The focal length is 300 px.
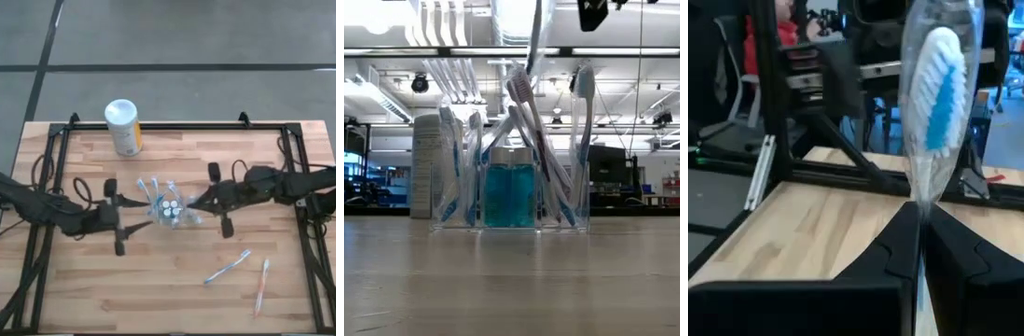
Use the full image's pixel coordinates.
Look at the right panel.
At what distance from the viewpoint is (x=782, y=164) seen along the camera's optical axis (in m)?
0.669

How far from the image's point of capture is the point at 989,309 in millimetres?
48

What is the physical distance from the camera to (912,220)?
8.6 cm

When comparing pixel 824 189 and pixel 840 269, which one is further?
pixel 824 189

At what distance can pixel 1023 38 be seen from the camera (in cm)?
338.2

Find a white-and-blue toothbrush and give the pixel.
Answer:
[938, 89]

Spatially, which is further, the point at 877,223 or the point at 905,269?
the point at 877,223

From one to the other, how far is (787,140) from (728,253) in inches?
9.71

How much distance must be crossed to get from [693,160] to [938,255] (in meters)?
0.774

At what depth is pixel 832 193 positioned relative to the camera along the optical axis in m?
0.642

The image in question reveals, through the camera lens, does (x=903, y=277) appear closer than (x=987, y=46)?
Yes

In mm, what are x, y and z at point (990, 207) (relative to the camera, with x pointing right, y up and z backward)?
(273, -80, -585)

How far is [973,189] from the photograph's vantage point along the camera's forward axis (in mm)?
592

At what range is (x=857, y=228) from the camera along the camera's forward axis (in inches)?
21.42

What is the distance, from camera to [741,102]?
2187 millimetres

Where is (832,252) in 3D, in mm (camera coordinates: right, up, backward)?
(-35, -135, -495)

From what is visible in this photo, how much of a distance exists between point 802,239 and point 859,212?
119mm

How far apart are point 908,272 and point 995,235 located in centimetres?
52.2
